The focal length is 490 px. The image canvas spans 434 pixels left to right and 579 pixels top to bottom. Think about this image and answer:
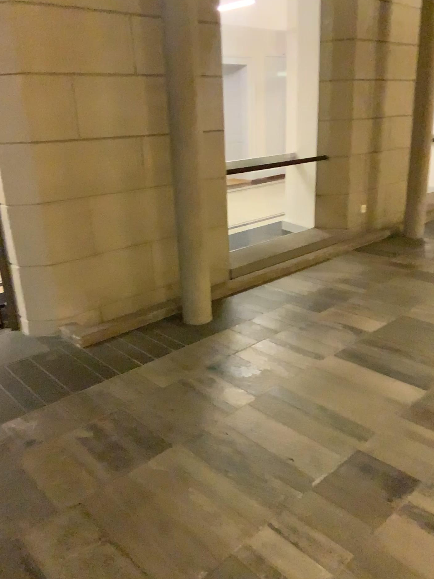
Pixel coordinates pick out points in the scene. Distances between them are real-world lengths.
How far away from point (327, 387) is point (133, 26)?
2.68 meters

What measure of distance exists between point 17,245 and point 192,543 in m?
2.33

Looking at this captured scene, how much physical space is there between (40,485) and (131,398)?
0.71 meters

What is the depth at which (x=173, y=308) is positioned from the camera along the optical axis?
386cm

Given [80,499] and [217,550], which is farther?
[80,499]

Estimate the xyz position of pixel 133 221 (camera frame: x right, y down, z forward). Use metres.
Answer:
(-0.63, -0.51, 3.73)

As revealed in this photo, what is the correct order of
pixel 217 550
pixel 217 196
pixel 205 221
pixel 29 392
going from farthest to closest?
pixel 217 196 → pixel 205 221 → pixel 29 392 → pixel 217 550

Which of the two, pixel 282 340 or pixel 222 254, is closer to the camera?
pixel 282 340

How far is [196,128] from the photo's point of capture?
3394 millimetres

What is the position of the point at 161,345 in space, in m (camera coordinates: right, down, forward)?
(-0.37, 0.37, 3.28)

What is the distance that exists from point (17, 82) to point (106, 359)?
5.81 ft

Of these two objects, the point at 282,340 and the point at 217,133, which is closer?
the point at 282,340

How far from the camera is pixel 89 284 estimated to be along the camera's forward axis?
11.8 ft

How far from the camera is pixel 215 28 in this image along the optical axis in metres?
3.97

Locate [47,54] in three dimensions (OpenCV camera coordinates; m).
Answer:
(-1.04, -1.44, 3.01)

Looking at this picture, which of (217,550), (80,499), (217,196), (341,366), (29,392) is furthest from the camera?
(217,196)

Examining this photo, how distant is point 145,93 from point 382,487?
9.74ft

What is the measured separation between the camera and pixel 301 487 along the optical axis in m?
2.01

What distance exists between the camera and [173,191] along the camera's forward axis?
3.67 meters

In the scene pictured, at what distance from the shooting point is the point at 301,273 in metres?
4.56

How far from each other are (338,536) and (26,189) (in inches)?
105

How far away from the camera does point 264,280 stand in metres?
4.41

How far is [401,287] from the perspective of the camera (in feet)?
13.6
